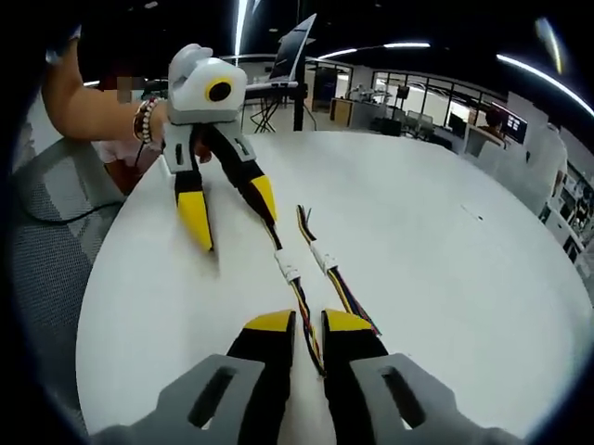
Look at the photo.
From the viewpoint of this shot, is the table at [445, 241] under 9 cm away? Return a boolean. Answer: false
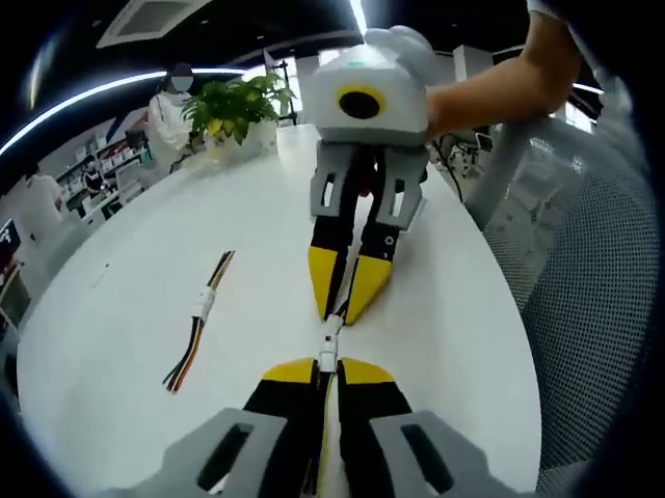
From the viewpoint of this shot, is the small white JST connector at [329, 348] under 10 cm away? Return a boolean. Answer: false
